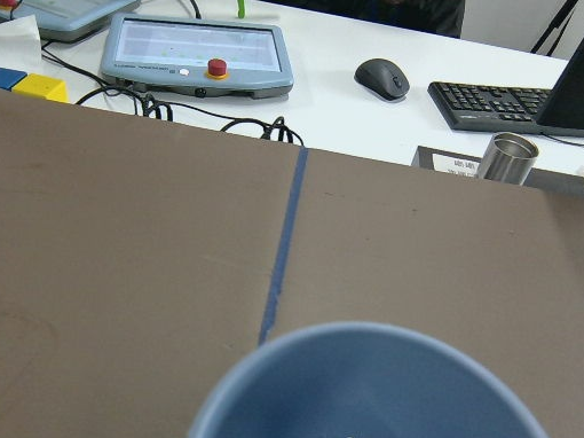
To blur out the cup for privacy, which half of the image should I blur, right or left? right
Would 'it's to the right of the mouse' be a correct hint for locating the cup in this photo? yes
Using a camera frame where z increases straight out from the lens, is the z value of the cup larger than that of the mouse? no
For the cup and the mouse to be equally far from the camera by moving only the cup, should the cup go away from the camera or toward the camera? away from the camera
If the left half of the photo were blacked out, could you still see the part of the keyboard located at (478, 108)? yes
